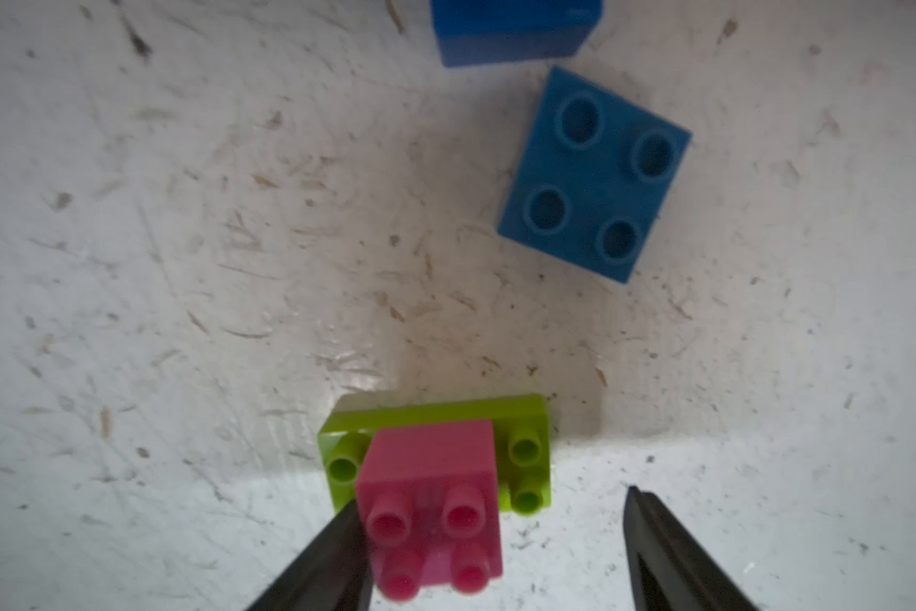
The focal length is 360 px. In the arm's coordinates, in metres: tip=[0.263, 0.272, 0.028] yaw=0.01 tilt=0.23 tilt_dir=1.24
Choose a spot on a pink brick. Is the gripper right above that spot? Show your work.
Pink brick: at (430, 479)
Spot straight below the gripper: (498, 520)
Offset right in the picture ~ -0.016 m
Offset up in the picture ~ 0.020 m
Picture right, in the arm's axes = (cos(yaw), sin(yaw)) = (cos(0.01), sin(0.01)) = (1.000, 0.010)
Picture up, in the arm's axes = (-sin(yaw), cos(yaw)) = (-0.010, 1.000)
Move = offset right * picture right + offset up * picture up = -0.016 * (1.000, 0.010) + 0.020 * (-0.010, 1.000) = (-0.016, 0.020) m
New position = tip + move = (0.263, 0.272) + (-0.016, 0.020) = (0.247, 0.292) m
Length of the move = sqrt((-0.016)**2 + 0.020**2) = 0.026 m
Lined up (within 0.02 m)? 0.026 >= 0.02, so no
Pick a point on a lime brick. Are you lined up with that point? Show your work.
Lime brick: at (526, 417)
Spot straight below the gripper: (498, 520)
Offset right in the picture ~ 0.008 m
Offset up in the picture ~ 0.023 m
Picture right, in the arm's axes = (cos(yaw), sin(yaw)) = (cos(0.01), sin(0.01)) = (1.000, 0.010)
Picture up, in the arm's axes = (-sin(yaw), cos(yaw)) = (-0.010, 1.000)
Move = offset right * picture right + offset up * picture up = 0.008 * (1.000, 0.010) + 0.023 * (-0.010, 1.000) = (0.008, 0.023) m
New position = tip + move = (0.263, 0.272) + (0.008, 0.023) = (0.271, 0.295) m
Length of the move = sqrt(0.008**2 + 0.023**2) = 0.024 m
Lined up (within 0.02 m)? 0.024 >= 0.02, so no
